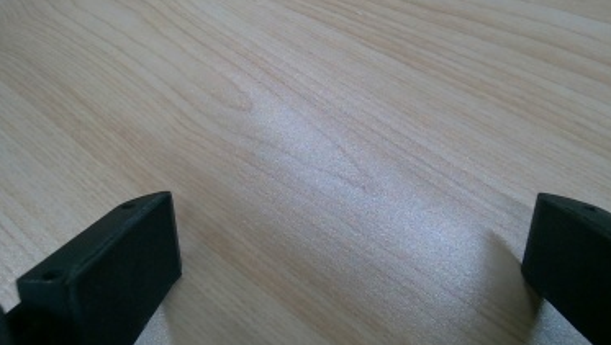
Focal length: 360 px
- closer one? the spot at 0,20 / the spot at 588,301
Reply in plain English.
- The spot at 0,20 and the spot at 588,301 differ in depth, and the closer of them is the spot at 588,301.
- Checking: how far is the spot at 567,87 from my camera right now? [mm] Reply in plain English.
- The spot at 567,87 is at a depth of 121 mm.
- How far away from the viewer does the spot at 321,97 sit? [mm] Reply in plain English.
- The spot at 321,97 sits 123 mm from the camera.
